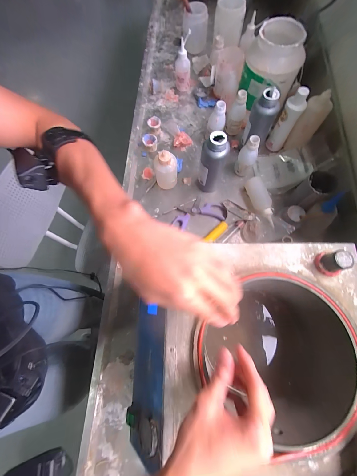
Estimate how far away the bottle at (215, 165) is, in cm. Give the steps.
Edges: (221, 130), (201, 191)
Actual size ≈ 16.9 cm
Size in pixels = √((221 - 201)² + (191 - 130)²) = 64 px
Focal length ≈ 210 px
Distance from the camera = focal length × actual size / size in pixels = 210 × 16.9 / 64 = 55.5 cm
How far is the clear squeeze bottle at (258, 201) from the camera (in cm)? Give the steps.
Edges: (250, 178), (272, 227)
Actual size ≈ 15.6 cm
Size in pixels = √((272 - 250)² + (227 - 178)²) = 54 px
Distance from the camera = focal length × actual size / size in pixels = 210 × 15.6 / 54 = 60.7 cm
